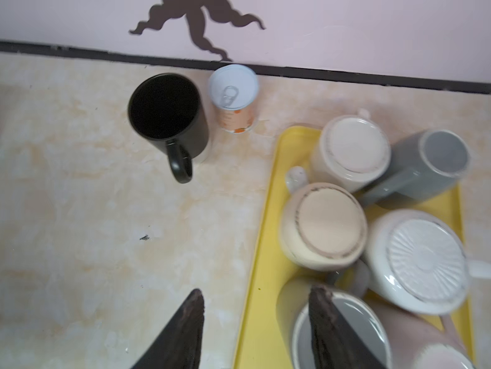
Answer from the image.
If this image were rotated 180 degrees, which side of the grey mug near (x=366, y=323) would the gripper be on, left or right?
A) right
B) left
Answer: A) right
Does the left half of the photo contain more or less of the cream mug near (x=327, y=223) than the right half?
A) less
B) more
Answer: A) less
For a vector drawn from the cream mug near (x=327, y=223) to the ribbed mug near (x=424, y=255) in image coordinates, does its horizontal component point right or left?
A) left
B) right
Answer: B) right
To bring the camera into contact with one of the grey mug near (x=366, y=323) or the white mug near (x=351, y=146), which needs more travel?
A) the grey mug
B) the white mug
Answer: B) the white mug
To extend this photo's scene beyond the grey mug near (x=366, y=323), continuing away from the gripper, should I add canvas on the left or right edge?
A) right
B) left
Answer: A) right
